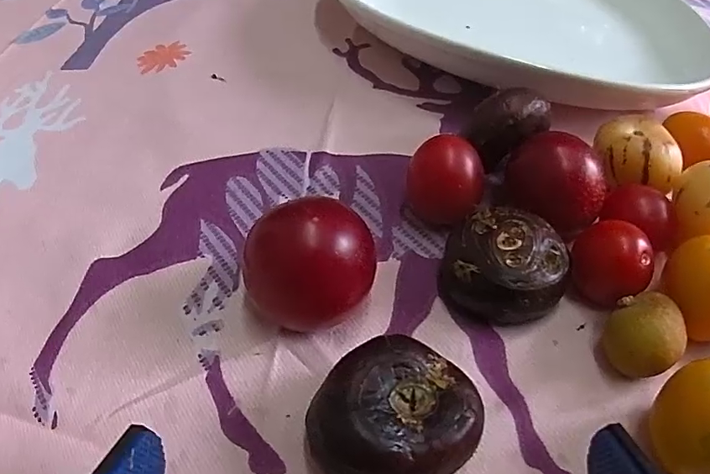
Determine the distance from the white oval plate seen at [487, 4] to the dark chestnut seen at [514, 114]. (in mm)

~173 millimetres.

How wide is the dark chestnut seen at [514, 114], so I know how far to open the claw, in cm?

~2.1 centimetres.

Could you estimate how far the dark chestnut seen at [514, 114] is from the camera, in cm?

~17.7 centimetres.

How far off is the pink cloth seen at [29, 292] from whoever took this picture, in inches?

~6.5 inches.

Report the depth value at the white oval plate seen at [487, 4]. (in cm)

~29.8 centimetres.

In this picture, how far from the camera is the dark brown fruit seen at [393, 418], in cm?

~12.8 centimetres.

